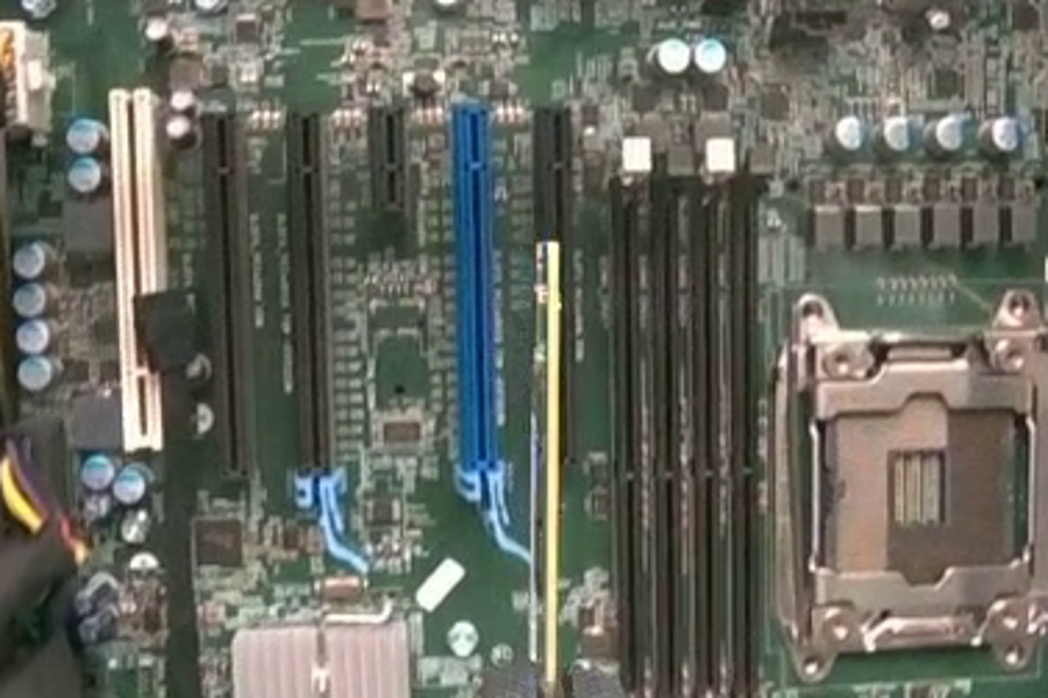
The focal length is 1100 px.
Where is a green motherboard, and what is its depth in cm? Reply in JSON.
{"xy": [860, 140], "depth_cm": 27.5}
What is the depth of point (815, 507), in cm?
28.4
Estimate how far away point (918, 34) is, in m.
0.281
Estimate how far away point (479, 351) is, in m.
0.272
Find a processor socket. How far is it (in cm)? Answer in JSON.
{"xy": [910, 437], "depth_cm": 28.5}
